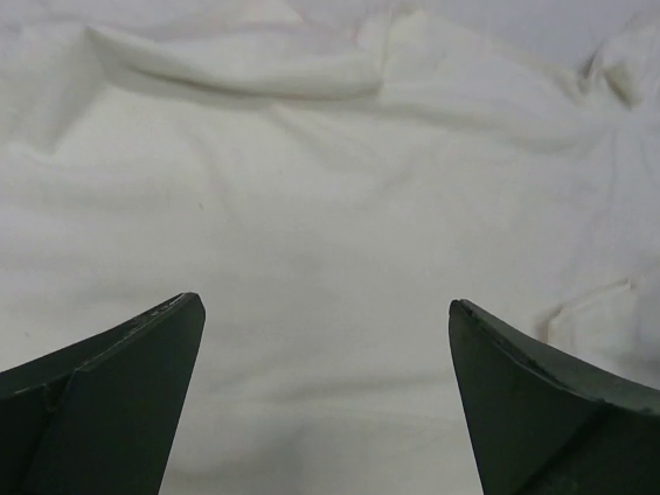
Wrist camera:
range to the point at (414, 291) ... 0.29 meters
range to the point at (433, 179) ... 0.32 meters
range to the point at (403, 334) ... 0.28 meters
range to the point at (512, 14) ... 0.39 meters
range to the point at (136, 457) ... 0.10 meters
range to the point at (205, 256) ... 0.25 meters
